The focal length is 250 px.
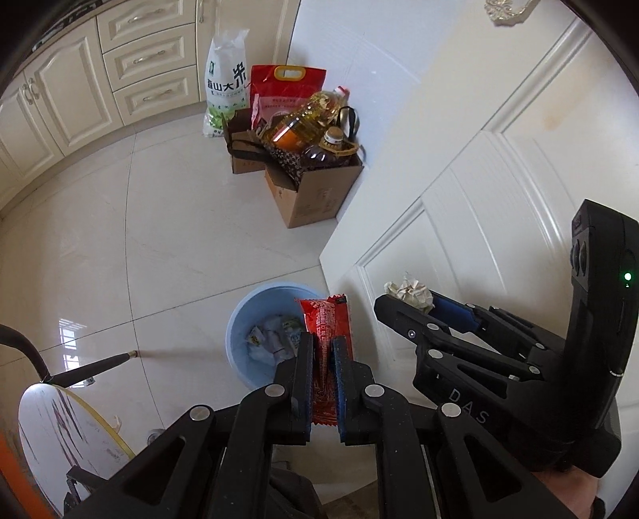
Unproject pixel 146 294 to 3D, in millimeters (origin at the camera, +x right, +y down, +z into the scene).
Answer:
(-588, 61, 719)

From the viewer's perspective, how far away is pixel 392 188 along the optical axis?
15.82 inches

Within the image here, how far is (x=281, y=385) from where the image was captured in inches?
3.06

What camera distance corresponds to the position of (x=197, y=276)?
0.780 meters

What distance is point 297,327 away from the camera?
0.740m

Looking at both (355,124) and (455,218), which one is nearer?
(455,218)

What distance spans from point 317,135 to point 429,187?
0.454m

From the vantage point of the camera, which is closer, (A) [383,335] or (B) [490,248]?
(B) [490,248]

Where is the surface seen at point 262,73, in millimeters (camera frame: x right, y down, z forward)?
(-170, -644, 581)

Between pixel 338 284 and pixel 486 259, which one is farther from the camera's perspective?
pixel 338 284

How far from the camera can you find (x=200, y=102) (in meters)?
0.887

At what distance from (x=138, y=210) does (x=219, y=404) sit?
78.4cm

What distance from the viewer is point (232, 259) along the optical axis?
0.824m

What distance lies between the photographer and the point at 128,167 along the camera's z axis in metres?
0.812

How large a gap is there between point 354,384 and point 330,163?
66.3 centimetres

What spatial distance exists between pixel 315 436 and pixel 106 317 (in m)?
0.843

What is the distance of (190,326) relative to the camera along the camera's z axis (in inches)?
28.74

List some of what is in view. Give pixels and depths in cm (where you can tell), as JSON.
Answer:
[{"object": "shiny pale tiled floor", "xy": [167, 247], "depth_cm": 78.0}, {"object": "round blue bin", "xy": [240, 319]}]
